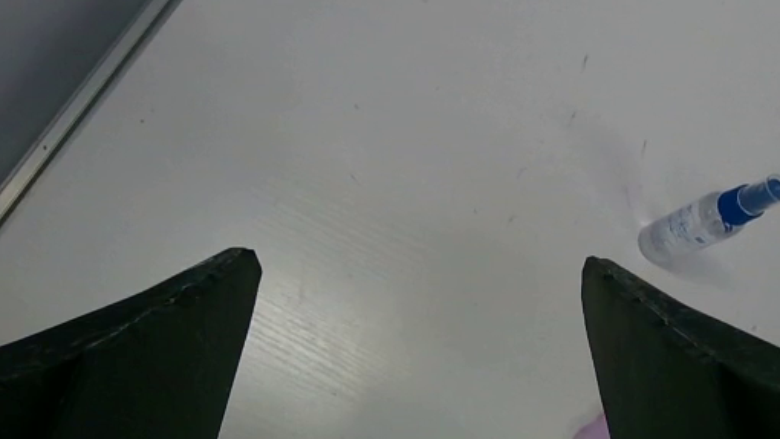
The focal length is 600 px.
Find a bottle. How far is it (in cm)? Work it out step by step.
Location: (711, 219)
Edge pixels: (704, 195), (726, 239)
Size in pixels = sqrt((726 - 704)**2 + (239 - 195)**2) = 49 px
True size ~ 3.1 cm
Depth = focal length * true size / size in pixels = 600 * 3.1 / 49 = 38.0 cm
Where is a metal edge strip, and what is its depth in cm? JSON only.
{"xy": [121, 63], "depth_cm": 42.4}
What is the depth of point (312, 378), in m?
0.376
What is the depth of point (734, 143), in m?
0.507
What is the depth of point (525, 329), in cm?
41.5
